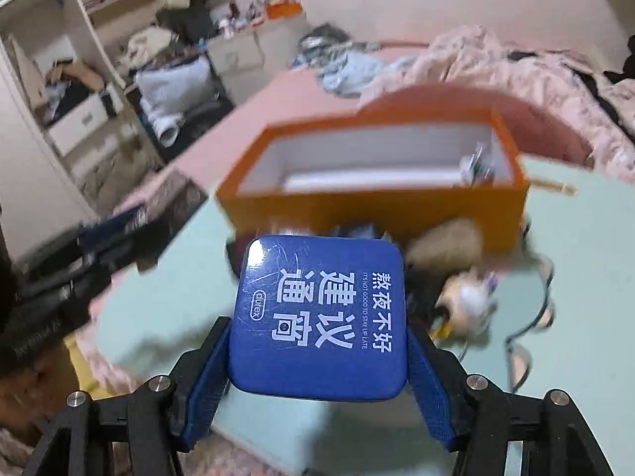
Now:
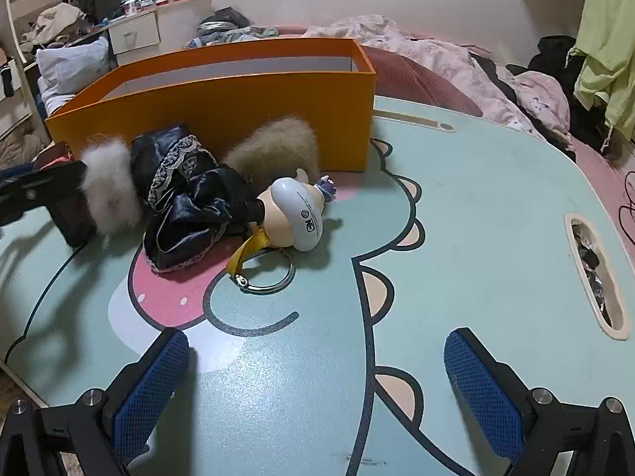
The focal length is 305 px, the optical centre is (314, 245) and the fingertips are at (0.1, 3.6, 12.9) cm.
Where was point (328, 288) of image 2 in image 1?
[490, 362]
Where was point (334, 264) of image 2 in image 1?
[493, 342]
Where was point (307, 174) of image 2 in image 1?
[476, 270]
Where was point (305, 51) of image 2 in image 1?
[448, 119]
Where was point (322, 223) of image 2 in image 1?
[487, 313]
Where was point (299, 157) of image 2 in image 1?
[473, 259]
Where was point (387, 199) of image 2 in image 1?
[529, 281]
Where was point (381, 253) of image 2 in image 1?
[525, 332]
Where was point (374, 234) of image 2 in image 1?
[520, 315]
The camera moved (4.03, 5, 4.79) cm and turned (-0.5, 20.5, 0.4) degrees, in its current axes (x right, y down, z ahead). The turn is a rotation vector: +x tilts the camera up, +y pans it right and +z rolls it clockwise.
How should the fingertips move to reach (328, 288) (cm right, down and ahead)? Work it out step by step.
In image 1: (490, 362)
Lens distortion: too large to triangulate
Depth by eye ≈ 13.5 cm
Right of the camera = (x - centre x) × depth / focal length = (328 - 314) × 13.5 / 305 = 0.6 cm
Down from the camera = (y - centre y) × depth / focal length = (288 - 245) × 13.5 / 305 = 1.9 cm
From the fingertips = (right, down, depth) - fingertips = (0.6, 1.9, 13.5) - (0.1, 3.6, 12.9) = (0.5, -1.7, 0.6) cm
Between the fingers? maybe
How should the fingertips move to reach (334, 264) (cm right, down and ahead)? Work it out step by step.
In image 1: (493, 342)
Lens distortion: too large to triangulate
Depth by eye ≈ 14.4 cm
Right of the camera = (x - centre x) × depth / focal length = (334 - 314) × 14.4 / 305 = 0.9 cm
Down from the camera = (y - centre y) × depth / focal length = (264 - 245) × 14.4 / 305 = 0.9 cm
From the fingertips = (right, down, depth) - fingertips = (0.9, 0.9, 14.4) - (0.1, 3.6, 12.9) = (0.8, -2.7, 1.5) cm
Between the fingers? no
